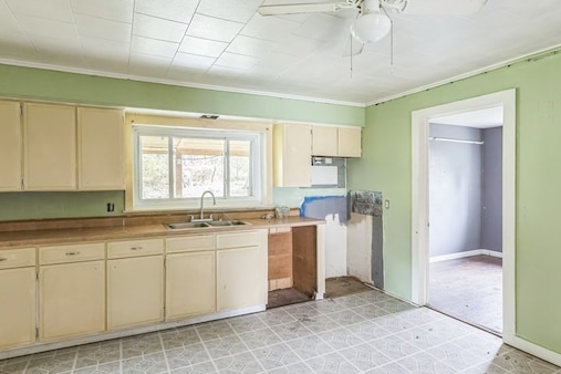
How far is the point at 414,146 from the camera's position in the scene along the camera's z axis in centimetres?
378

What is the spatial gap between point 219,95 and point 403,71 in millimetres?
1915

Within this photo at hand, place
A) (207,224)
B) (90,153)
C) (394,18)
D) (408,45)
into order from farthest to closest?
(207,224) > (90,153) > (408,45) > (394,18)

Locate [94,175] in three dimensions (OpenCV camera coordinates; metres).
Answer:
(-1.73, -0.11, 3.18)

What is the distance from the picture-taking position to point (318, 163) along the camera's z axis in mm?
4662

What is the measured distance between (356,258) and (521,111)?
2.66 m

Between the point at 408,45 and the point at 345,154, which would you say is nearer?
the point at 408,45

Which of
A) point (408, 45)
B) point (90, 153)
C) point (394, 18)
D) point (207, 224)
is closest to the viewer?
point (394, 18)

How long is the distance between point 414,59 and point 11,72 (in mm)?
3431

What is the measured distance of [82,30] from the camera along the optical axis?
92.0 inches

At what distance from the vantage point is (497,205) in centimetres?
590

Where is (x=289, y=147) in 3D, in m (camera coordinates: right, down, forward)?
(0.11, -0.48, 4.16)

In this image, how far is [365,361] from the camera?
2652mm

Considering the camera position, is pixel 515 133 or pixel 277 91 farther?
pixel 277 91

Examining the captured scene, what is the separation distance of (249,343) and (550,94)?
3153 millimetres

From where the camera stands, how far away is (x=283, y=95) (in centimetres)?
408

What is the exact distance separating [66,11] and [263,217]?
9.26 feet

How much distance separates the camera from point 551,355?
2.63m

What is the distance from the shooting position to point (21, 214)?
10.2 ft

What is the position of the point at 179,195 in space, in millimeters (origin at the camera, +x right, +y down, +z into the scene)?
(-1155, 95, 3909)

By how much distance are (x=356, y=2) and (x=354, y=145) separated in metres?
2.90

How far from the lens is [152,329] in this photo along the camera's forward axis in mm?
3191

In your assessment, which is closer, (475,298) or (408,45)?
(408,45)
